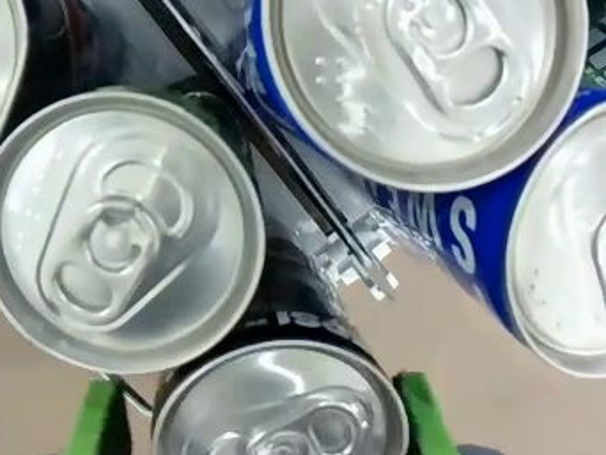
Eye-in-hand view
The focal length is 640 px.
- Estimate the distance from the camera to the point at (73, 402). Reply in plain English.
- It's roughly 0.251 metres from the lens.
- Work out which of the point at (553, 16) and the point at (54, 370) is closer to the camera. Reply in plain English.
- I'd say the point at (553, 16).
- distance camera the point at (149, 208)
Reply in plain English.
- Estimated at 0.108 metres.
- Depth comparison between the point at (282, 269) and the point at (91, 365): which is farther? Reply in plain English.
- The point at (282, 269) is deeper.
